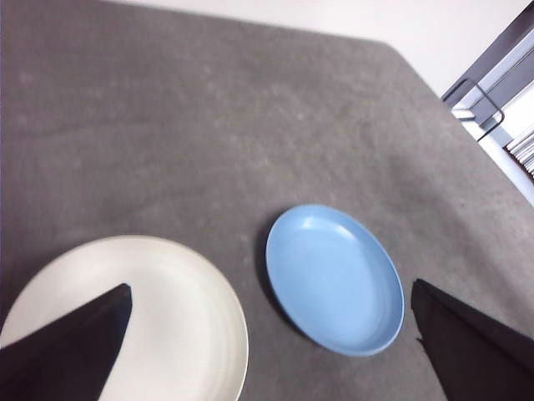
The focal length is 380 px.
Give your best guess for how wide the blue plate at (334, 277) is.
Somewhere near 20.2 cm.
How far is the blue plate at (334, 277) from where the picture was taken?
That's 49.5 cm.
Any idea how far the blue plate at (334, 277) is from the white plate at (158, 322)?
Around 23.0 cm, point to point.
